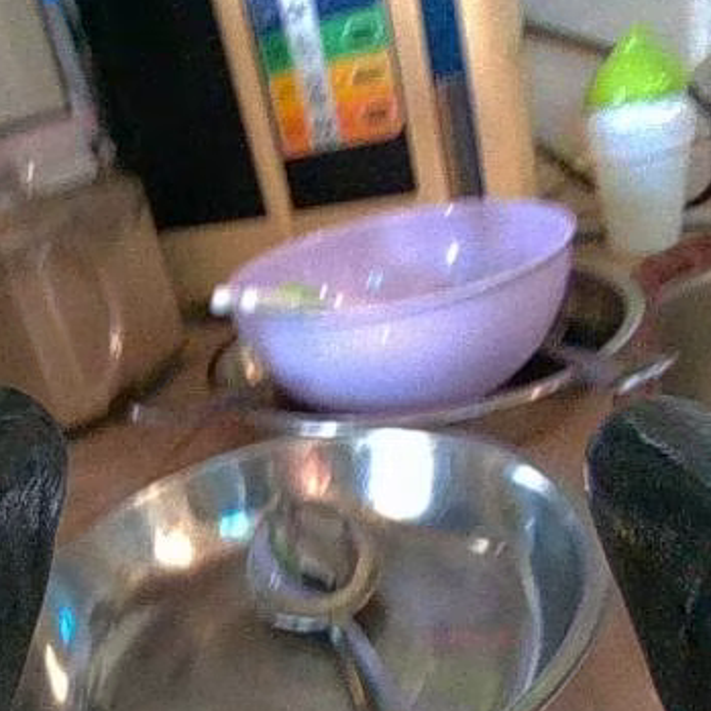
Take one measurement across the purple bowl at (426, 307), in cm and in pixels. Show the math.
Physical span ≈ 12.3 cm
Edges: (242, 338), (565, 284)
Apparent span = √((565 − 242)² + (338 − 284)²) = 327 px
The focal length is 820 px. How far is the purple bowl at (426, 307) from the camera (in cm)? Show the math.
Depth = focal length × physical span ÷ apparent span = 820 × 12.3 ÷ 327 = 30.8 cm
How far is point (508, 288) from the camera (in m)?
0.282
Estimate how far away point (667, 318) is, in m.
0.426
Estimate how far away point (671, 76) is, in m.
0.410
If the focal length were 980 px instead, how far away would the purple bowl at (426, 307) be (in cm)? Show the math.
Depth = focal length × physical span ÷ apparent span = 980 × 12.3 ÷ 327 = 36.9 cm
